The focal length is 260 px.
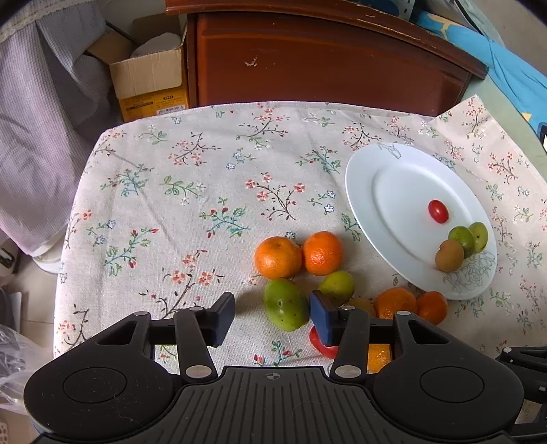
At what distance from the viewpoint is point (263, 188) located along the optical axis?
23.3 cm

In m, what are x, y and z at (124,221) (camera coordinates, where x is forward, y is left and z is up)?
(0.195, 0.130, 0.013)

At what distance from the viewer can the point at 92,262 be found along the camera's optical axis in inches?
6.62

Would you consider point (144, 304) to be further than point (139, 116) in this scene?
No

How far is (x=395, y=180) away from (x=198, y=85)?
0.850ft

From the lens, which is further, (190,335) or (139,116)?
(139,116)

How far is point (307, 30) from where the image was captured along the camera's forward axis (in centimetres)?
21.9

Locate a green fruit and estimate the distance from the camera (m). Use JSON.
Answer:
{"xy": [286, 303], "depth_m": 0.153}

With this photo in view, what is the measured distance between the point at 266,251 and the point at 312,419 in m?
0.132

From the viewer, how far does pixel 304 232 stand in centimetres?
21.0

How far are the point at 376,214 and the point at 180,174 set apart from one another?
0.620 ft

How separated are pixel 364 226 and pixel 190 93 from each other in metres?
0.258

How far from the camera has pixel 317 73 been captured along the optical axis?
275 millimetres

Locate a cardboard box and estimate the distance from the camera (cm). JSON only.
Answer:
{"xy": [150, 81], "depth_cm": 32.7}

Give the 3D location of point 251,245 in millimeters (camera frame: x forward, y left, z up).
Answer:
(198, 18, -7)

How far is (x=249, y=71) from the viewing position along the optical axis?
0.257 metres

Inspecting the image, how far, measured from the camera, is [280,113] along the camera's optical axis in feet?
0.980

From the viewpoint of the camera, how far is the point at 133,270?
6.78 inches

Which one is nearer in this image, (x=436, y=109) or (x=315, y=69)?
(x=315, y=69)
